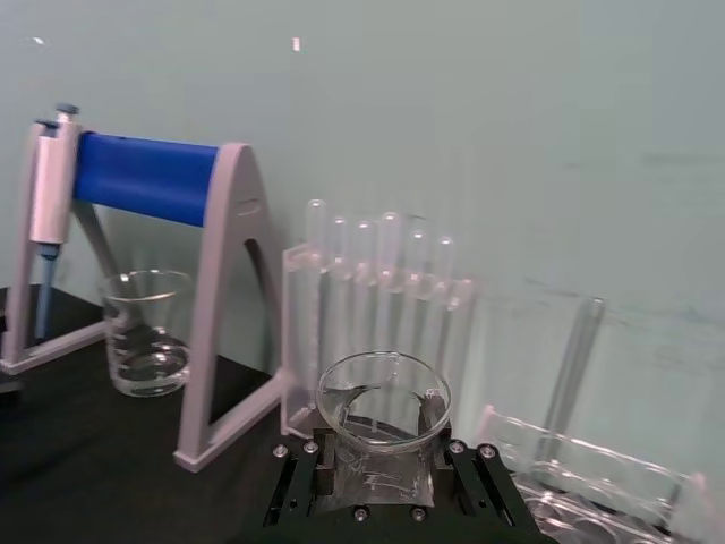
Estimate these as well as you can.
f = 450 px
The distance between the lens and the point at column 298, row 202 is 45 centimeters.
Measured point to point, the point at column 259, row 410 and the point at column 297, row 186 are 23 centimeters apart.
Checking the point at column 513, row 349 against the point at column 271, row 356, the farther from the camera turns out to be the point at column 271, row 356.
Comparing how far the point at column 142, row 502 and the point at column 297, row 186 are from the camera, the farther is the point at column 297, row 186.
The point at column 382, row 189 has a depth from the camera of 40 centimeters.
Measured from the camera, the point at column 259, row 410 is 45 centimeters away.
